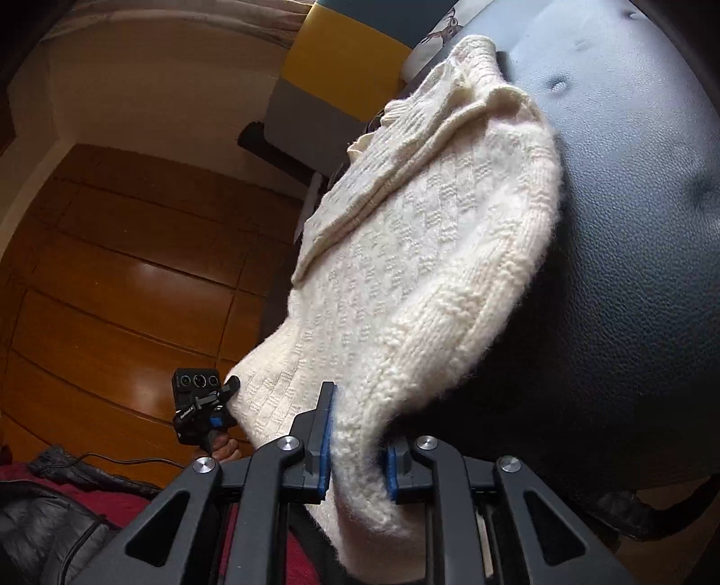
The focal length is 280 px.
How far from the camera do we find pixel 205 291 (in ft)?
4.275

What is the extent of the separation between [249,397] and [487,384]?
29.2 cm

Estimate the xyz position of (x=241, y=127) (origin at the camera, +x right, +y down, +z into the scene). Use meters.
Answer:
(-0.642, -1.076, 1.228)

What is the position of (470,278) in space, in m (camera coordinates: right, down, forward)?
(0.045, -0.014, 0.101)

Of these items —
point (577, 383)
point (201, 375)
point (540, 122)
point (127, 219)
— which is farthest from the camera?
point (127, 219)

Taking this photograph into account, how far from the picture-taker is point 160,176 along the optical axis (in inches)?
49.86

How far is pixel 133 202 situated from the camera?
1147 mm

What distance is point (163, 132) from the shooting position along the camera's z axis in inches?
45.49

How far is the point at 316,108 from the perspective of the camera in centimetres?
90.2

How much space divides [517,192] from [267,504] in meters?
0.153

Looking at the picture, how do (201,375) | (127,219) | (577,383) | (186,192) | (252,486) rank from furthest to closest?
(186,192) > (127,219) > (201,375) > (577,383) > (252,486)

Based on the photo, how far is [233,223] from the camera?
1475mm

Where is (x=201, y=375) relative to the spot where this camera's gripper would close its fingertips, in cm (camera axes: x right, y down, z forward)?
(-27.1, 6.9, 30.5)

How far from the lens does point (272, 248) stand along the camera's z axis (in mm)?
1576

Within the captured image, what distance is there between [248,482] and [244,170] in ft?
6.312

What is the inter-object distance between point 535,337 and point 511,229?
0.049 m

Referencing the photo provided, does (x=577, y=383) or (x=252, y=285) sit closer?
(x=577, y=383)

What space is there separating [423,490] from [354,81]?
113.0cm

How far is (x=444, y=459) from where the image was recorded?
6.8 cm

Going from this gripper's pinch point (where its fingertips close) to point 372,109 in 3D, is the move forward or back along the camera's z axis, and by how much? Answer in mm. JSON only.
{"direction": "forward", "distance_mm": 712}

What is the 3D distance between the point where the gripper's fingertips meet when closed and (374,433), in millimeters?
43

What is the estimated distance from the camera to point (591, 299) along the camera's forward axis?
0.084m

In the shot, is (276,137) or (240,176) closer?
(276,137)

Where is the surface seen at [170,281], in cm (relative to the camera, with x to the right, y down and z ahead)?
(-94.4, -17.4, 120.7)

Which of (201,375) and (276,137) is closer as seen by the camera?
(201,375)

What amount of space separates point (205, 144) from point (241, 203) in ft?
1.587

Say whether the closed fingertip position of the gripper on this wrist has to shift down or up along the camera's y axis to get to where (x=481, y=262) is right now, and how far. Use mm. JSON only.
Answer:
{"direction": "up", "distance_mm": 58}
